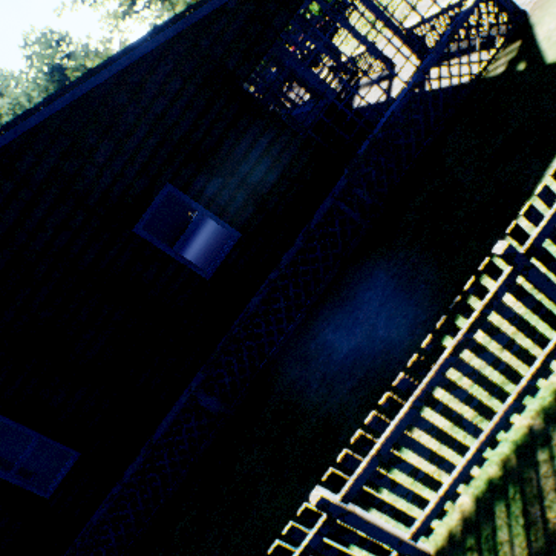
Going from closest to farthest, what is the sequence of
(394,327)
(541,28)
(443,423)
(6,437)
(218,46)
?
(443,423) < (394,327) < (218,46) < (541,28) < (6,437)

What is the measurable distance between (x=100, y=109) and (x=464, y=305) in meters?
6.66

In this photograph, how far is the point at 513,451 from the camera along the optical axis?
14.2 feet

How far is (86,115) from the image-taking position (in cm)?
794

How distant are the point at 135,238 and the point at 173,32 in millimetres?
3422

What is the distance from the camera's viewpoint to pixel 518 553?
12.6 feet

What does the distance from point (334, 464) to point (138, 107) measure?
6238 millimetres

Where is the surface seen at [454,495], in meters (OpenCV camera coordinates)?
(1.57, 1.91, 4.44)

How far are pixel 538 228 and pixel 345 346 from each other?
4208 mm

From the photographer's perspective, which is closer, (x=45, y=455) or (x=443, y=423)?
(x=443, y=423)

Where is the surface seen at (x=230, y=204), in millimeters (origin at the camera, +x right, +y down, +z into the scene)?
(-834, -1350, 8751)

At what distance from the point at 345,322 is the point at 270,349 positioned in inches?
83.9

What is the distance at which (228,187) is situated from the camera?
8668 millimetres

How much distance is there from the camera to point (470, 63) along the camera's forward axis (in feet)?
29.5

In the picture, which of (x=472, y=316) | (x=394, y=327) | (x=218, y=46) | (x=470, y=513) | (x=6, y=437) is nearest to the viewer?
(x=472, y=316)

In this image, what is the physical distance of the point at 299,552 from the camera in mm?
4208

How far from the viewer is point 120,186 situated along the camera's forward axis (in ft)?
27.3

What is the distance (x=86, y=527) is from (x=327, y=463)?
5.79 metres

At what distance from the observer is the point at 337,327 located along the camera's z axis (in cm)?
827

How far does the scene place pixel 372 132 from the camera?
29.4 ft

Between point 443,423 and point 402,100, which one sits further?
point 402,100

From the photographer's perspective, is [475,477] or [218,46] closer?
[475,477]

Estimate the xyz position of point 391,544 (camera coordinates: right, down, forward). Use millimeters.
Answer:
(976, 2247, 4316)
